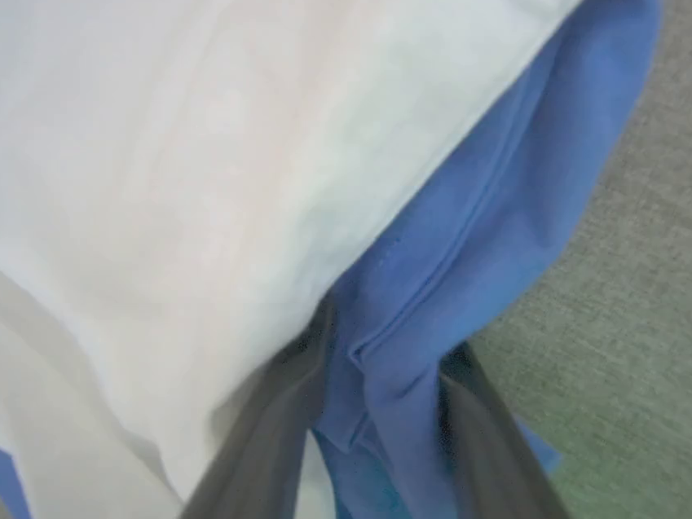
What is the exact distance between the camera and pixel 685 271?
81mm

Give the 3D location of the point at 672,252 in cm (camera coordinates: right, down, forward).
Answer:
(6.9, -0.2, 8.2)

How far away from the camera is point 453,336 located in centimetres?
8.1

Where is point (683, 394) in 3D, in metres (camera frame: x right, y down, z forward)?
(0.071, 0.028, 0.080)

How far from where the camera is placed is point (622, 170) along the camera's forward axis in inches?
3.33

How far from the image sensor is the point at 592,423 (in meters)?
0.085

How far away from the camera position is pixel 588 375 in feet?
0.281

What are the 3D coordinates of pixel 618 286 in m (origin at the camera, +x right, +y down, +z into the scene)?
(0.059, 0.006, 0.084)

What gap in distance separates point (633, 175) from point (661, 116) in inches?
0.54

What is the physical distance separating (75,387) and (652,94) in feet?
0.580

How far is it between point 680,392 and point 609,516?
3.1 centimetres

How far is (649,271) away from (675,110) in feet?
0.115

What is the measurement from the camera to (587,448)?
8.5cm

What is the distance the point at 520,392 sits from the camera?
3.54 inches

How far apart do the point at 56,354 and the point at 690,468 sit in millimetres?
176

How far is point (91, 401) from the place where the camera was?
0.127 meters

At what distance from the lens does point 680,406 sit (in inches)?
3.14

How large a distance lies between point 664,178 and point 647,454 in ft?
0.194
